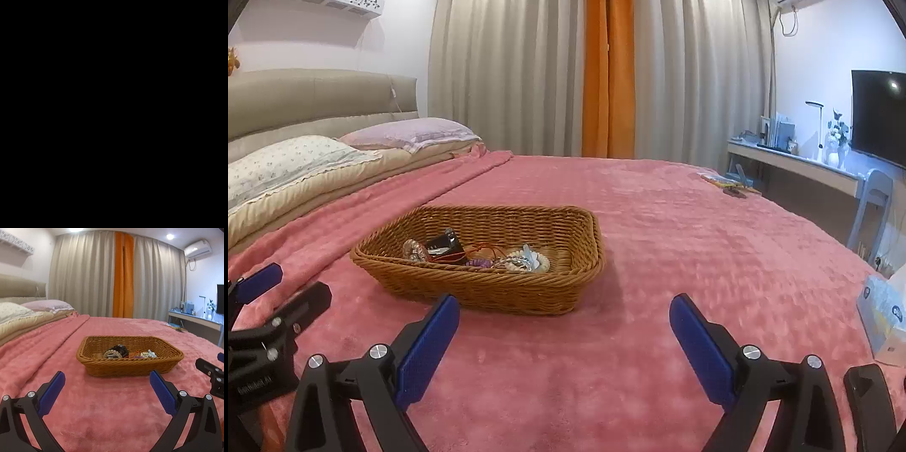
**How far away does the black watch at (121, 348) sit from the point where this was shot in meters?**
0.290 meters.

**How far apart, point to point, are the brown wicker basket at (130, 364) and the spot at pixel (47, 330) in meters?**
0.581 meters.

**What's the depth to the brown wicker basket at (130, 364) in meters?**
0.213 meters.

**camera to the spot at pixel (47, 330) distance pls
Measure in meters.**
0.573 meters.

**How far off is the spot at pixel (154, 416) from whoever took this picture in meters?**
0.139 meters.

